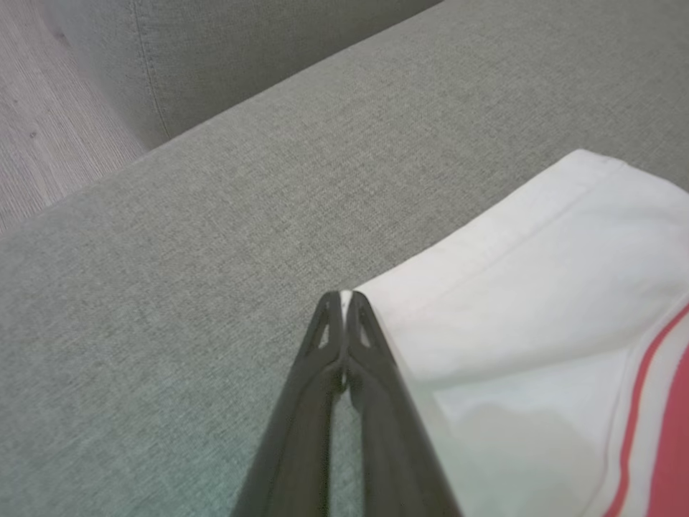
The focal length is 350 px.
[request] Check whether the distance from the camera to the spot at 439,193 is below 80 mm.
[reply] no
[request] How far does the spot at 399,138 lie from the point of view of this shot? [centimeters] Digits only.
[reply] 16.4
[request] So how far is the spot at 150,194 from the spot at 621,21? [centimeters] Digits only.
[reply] 28.9
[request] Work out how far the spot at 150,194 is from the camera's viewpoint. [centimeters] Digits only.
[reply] 14.9
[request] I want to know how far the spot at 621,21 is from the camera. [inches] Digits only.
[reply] 8.4
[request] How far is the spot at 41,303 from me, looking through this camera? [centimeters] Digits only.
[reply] 12.7
